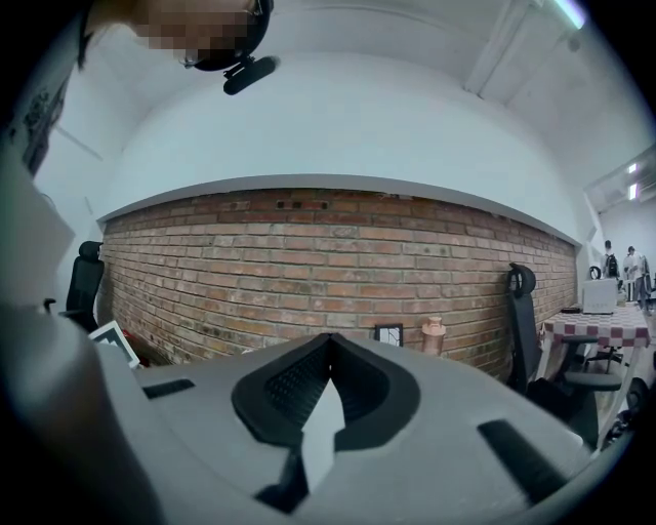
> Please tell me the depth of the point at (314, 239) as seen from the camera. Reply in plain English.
Along the camera's viewing axis, the point at (314, 239) is 24.1 in out.
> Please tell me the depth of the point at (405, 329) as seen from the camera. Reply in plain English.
Along the camera's viewing axis, the point at (405, 329) is 21.3 in out.
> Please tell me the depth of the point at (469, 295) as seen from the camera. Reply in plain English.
Along the camera's viewing axis, the point at (469, 295) is 21.7 in out.
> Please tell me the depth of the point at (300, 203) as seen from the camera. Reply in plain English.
Along the camera's viewing axis, the point at (300, 203) is 25.2 in out.
